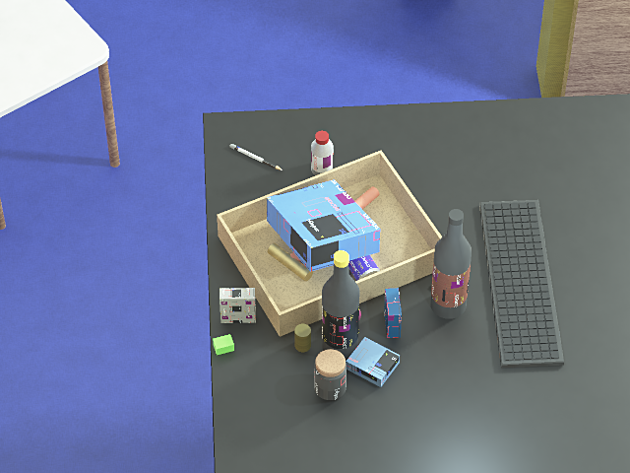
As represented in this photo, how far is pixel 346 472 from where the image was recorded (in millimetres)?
3911

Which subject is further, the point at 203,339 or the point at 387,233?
the point at 203,339

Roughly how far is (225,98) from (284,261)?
5.451ft

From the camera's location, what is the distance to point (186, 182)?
559.1cm

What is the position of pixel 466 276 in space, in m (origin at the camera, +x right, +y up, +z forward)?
(0.311, -0.082, 4.049)

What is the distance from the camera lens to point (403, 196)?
429.7 centimetres

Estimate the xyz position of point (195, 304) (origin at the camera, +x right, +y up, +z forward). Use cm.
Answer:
(-32.3, -18.2, 532.6)

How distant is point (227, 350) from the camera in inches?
160.86

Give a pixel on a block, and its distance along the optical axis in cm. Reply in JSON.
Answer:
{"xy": [223, 344], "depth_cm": 407.7}

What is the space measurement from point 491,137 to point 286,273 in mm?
602

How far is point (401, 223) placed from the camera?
4.30m

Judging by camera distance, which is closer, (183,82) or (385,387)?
(385,387)

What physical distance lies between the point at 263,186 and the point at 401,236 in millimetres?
333

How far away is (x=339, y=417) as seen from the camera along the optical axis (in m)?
3.99

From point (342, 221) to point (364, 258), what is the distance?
9.9 centimetres

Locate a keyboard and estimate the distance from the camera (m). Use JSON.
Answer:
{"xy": [521, 284], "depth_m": 4.183}

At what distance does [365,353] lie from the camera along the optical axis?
405.5cm

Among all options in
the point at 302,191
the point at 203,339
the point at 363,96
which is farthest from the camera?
the point at 363,96

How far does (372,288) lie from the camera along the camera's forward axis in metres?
4.15
